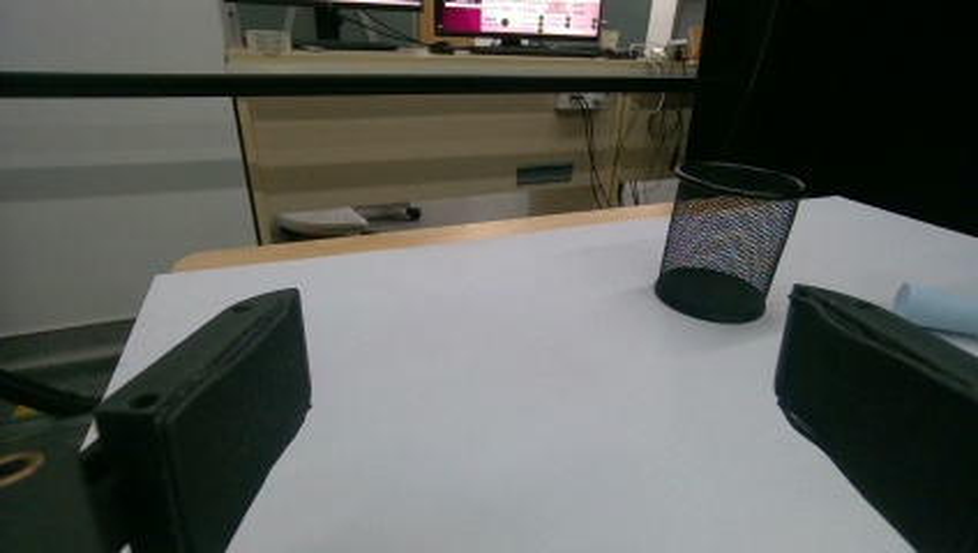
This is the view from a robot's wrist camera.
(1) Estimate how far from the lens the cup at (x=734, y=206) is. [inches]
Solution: 12.8 inches
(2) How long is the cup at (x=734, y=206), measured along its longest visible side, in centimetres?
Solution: 12.3 centimetres
